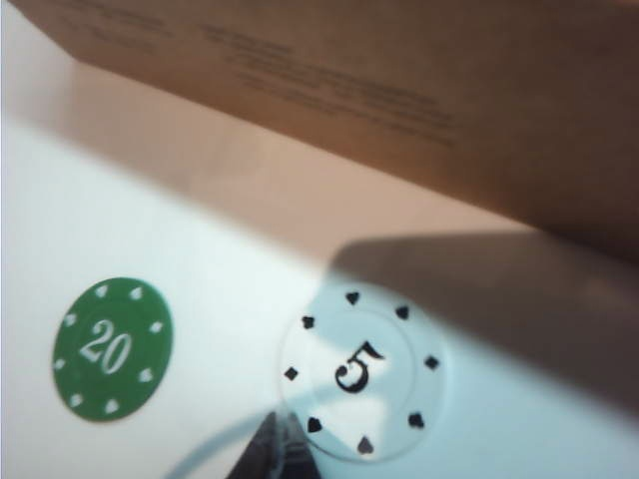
Please say distance from gripper finger tip until the white chip near <361, 370>. Reply in plain English. I estimate 0.8 inches.
Where does the rectangular box near <400, 91> sit laterally compared with the fingertips? Reply in plain English. Best guess: 0.8 inches right.
Tell me how much farther the gripper must advance to line up with the rectangular box near <400, 91>. Reply in plain English. Estimated 0.6 inches.
Using the camera on my hand, how far up or down is the rectangular box near <400, 91> from where I point? Reply in plain English. Go 2.5 inches up.
